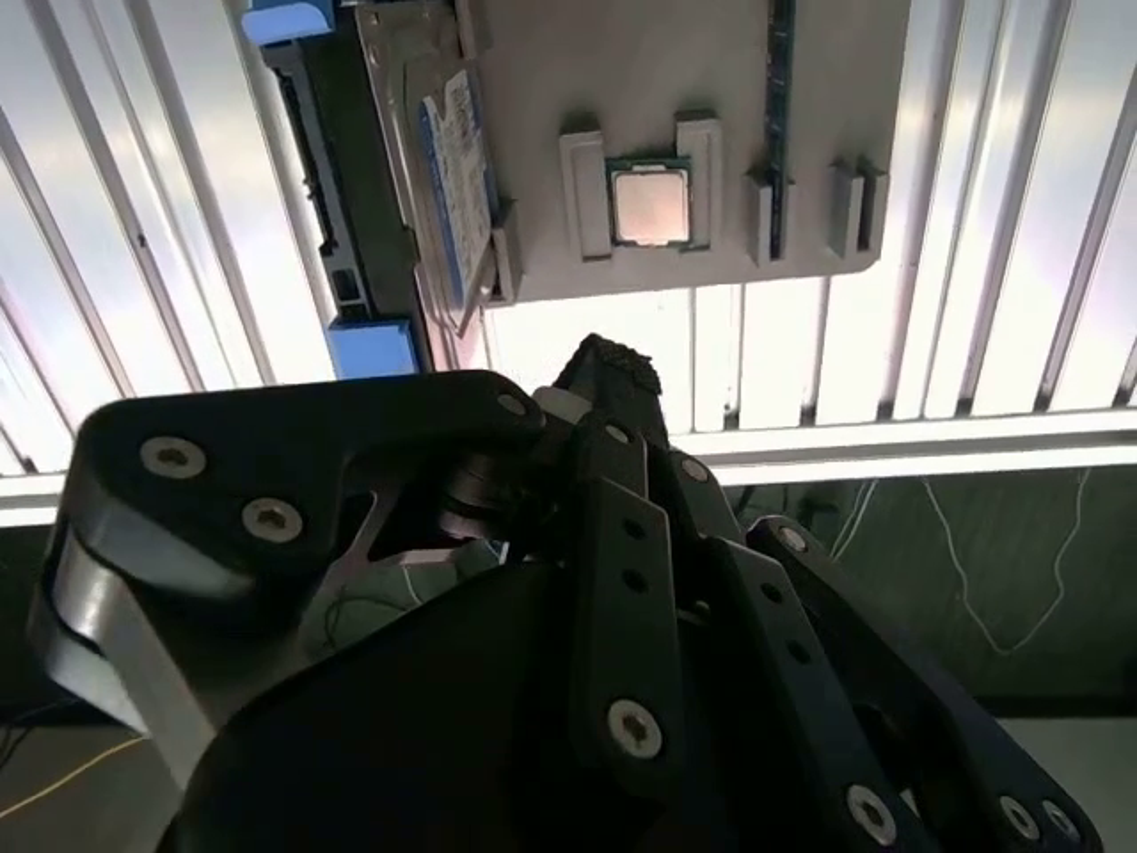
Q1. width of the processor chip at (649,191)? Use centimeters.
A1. 3.1

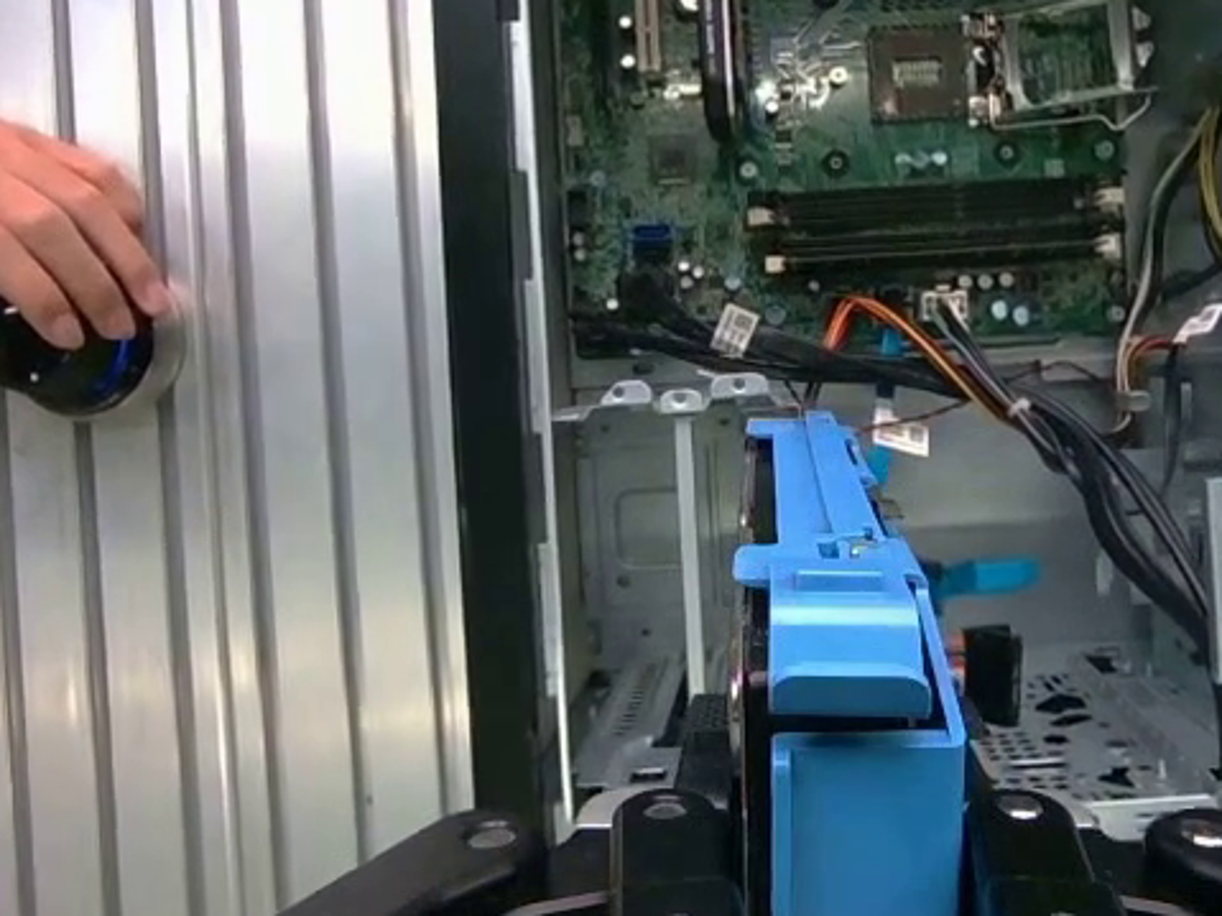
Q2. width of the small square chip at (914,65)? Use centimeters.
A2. 4.1

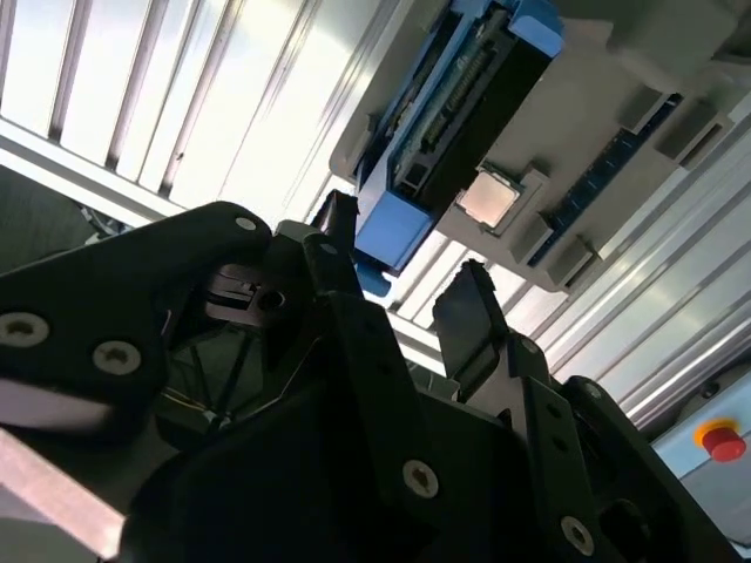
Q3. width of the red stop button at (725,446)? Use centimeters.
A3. 2.7

